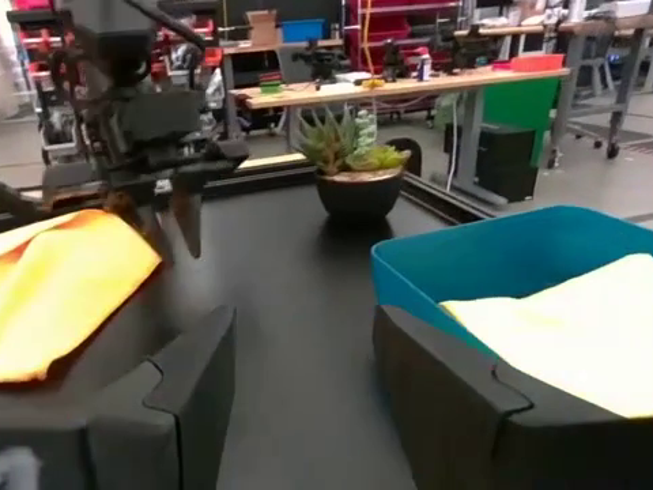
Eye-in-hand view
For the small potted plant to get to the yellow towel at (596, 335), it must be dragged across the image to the right.
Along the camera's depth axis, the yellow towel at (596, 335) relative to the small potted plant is closer.
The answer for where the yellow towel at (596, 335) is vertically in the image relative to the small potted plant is down.
